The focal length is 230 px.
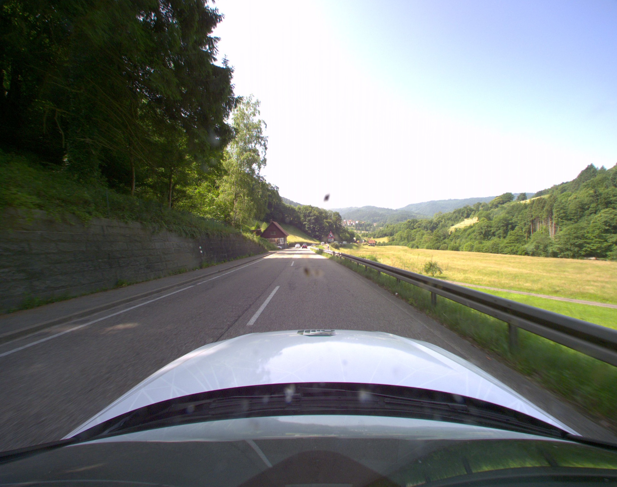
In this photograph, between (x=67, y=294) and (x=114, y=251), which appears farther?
(x=114, y=251)

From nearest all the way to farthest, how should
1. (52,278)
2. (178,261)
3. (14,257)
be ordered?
(14,257) → (52,278) → (178,261)

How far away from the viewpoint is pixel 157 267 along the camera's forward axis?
10046mm

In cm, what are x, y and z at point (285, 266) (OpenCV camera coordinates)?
(-183, 162, 1558)

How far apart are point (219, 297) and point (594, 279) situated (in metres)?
79.7

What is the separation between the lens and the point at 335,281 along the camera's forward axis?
30.2ft

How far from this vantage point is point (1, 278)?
5047 mm

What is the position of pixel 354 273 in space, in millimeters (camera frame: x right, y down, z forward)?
(2101, 1532, 11583)

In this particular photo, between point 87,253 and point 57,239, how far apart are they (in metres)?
0.81

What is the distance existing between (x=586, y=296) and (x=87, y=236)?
67497mm

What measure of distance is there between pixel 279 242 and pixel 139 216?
198ft

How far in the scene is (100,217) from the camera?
786 cm

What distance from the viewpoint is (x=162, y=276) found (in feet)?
33.5

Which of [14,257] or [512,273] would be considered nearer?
[14,257]

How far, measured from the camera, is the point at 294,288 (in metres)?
7.68

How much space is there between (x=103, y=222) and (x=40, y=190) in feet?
5.35

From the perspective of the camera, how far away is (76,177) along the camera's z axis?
9.45 metres

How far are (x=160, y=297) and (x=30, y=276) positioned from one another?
273 cm

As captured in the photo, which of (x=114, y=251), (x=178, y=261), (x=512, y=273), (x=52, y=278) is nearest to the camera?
(x=52, y=278)

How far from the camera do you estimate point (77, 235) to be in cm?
694

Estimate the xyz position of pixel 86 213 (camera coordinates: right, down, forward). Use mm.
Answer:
(-7148, -887, 7279)

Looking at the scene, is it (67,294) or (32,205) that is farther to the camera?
(67,294)

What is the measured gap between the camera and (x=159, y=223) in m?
11.0
